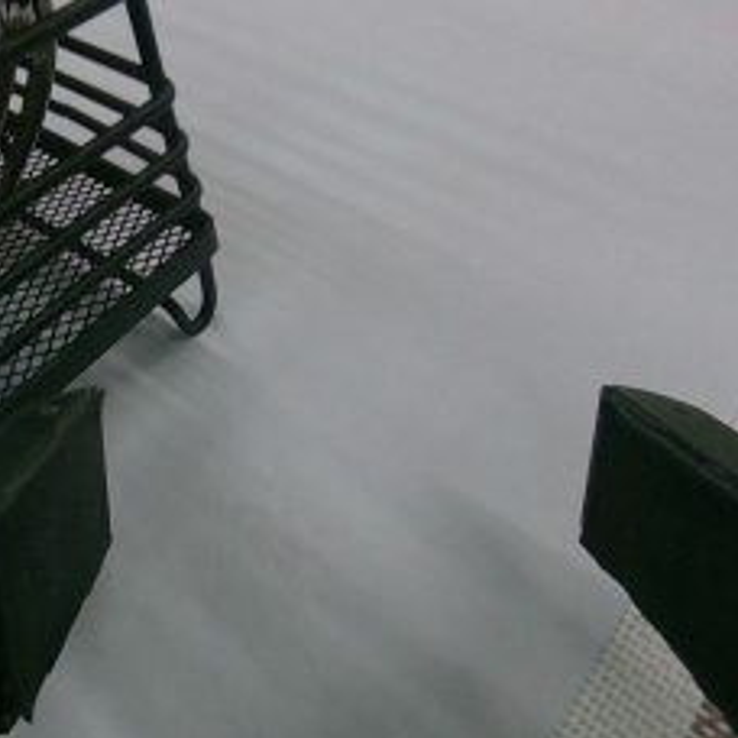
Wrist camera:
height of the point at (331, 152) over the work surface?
It's 0.0 cm up.
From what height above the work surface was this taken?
It's 11.7 cm up.
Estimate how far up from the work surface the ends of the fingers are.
The drop is 1.8 cm.
